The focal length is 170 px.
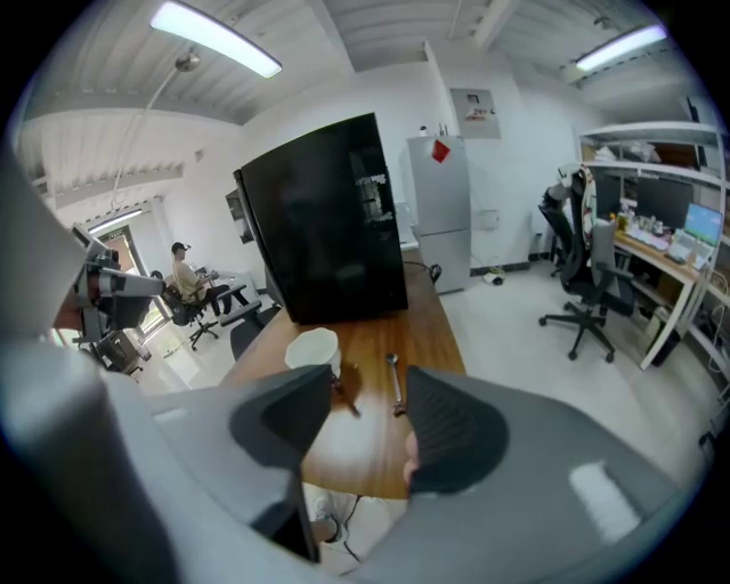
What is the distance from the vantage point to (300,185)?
0.330 meters

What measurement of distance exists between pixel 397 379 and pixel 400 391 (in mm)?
27

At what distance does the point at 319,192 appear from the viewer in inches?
13.16

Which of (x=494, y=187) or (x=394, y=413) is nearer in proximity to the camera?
(x=394, y=413)

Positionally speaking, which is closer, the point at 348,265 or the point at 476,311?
the point at 348,265

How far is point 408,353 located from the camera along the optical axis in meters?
0.346

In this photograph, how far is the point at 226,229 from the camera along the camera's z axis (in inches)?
89.43

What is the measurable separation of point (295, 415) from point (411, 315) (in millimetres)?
422

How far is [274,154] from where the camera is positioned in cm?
30.0

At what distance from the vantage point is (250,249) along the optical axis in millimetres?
2376

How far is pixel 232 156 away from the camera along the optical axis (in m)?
1.757

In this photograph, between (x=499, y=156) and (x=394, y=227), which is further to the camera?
(x=499, y=156)

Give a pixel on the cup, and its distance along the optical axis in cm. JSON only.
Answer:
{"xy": [313, 349], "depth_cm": 34.5}

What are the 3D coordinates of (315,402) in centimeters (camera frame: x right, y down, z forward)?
(-2.8, 6.2, 7.8)

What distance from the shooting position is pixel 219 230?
2292 millimetres

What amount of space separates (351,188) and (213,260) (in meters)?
3.626

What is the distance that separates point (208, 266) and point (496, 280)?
15.318ft

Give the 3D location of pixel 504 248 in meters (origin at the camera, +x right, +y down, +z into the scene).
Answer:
(1.604, -0.429, 1.676)
